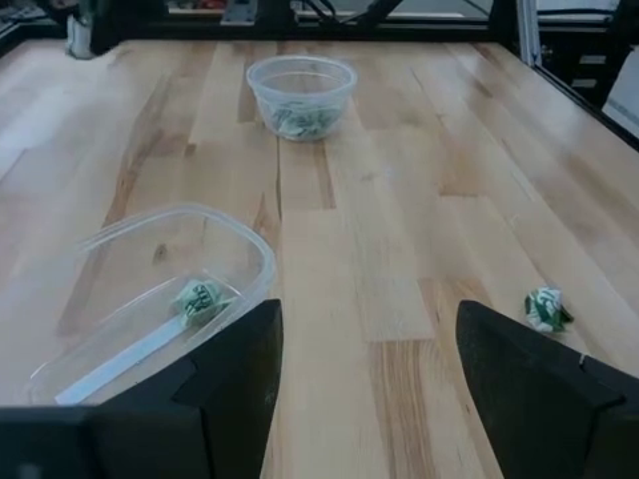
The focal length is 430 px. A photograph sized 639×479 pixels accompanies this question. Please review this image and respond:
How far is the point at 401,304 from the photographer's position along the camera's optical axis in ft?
0.870

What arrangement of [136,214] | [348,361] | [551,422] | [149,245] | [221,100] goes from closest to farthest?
[551,422], [348,361], [149,245], [136,214], [221,100]

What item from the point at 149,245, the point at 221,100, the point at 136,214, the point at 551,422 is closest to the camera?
the point at 551,422

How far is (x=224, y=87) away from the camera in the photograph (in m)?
0.515

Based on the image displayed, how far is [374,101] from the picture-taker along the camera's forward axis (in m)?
0.498

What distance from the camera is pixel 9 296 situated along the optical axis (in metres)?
0.263

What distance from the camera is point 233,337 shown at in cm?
8.3

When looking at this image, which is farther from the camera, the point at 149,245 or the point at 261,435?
the point at 149,245

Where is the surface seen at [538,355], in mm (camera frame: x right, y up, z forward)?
(38, -20, 73)

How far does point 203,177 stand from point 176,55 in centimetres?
31.8

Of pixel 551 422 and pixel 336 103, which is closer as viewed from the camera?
pixel 551 422

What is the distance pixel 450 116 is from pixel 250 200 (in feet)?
0.849

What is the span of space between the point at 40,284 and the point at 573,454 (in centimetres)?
29.8

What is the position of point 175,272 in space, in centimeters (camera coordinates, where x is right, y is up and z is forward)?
(-9.3, -2.1, 28.2)

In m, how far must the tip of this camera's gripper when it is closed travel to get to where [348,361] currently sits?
0.133

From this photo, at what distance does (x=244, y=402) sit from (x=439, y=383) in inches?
6.87

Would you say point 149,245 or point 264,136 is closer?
point 149,245

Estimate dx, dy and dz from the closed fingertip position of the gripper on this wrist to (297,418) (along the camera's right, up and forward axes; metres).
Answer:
(-0.024, -0.067, 0.099)

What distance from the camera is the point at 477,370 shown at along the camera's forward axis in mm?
93

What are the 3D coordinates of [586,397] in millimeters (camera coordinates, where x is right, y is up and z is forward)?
(38, -23, 60)

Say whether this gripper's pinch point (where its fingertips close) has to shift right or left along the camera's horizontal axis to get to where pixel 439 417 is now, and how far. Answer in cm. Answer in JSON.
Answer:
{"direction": "right", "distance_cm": 4.6}

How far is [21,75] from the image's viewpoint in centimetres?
52.7

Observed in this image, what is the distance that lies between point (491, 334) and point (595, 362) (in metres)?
0.019

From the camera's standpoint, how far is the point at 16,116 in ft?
1.459

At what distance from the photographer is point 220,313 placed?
0.840ft

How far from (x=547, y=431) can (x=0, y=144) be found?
1.589 feet

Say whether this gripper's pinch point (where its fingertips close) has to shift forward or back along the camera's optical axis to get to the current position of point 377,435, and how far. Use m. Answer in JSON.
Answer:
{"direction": "forward", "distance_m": 0.093}
